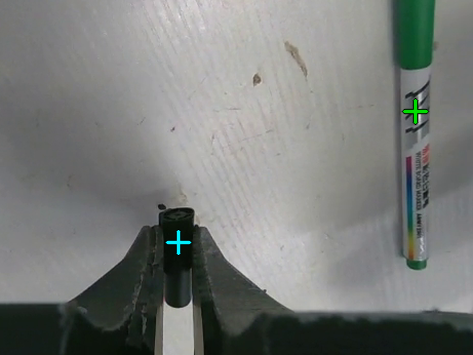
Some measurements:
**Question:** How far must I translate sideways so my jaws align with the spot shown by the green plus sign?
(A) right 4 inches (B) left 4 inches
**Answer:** A

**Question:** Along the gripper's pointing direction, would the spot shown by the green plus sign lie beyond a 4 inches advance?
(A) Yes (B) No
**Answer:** B

